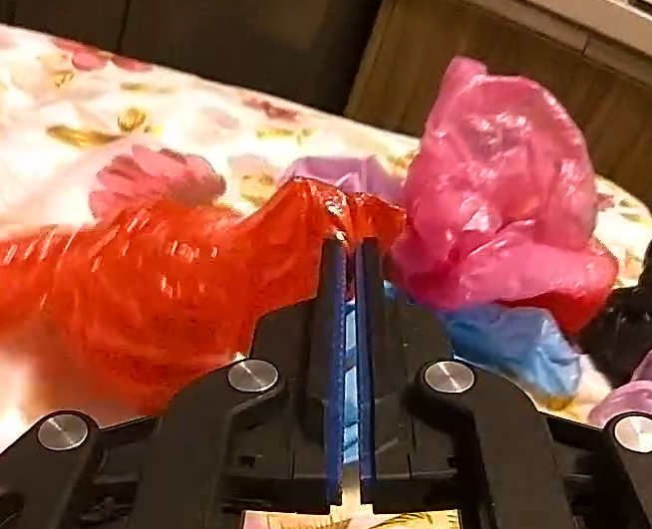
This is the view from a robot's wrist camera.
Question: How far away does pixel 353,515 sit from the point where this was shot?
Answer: ~19.3 cm.

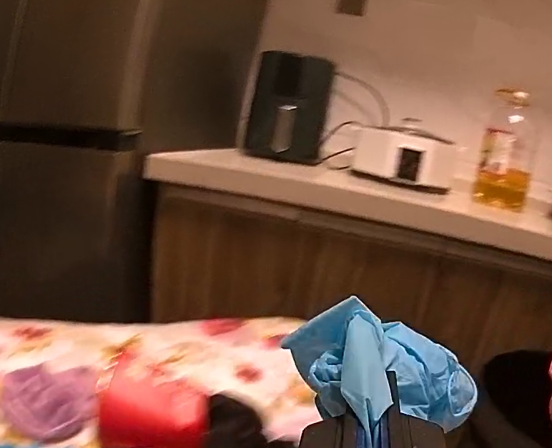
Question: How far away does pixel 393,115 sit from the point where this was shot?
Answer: ~130.5 cm.

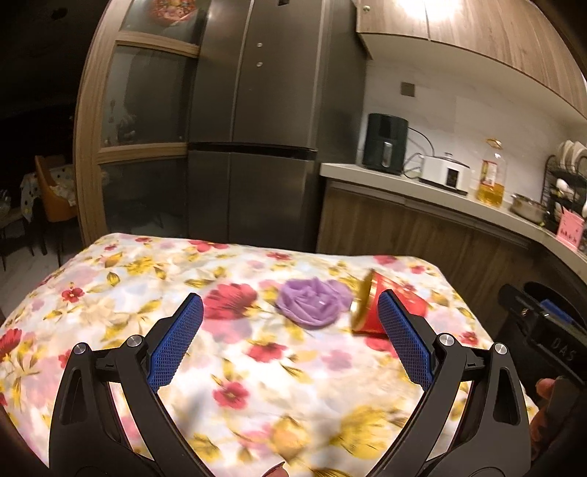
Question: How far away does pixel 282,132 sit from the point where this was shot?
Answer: ~74.3 cm.

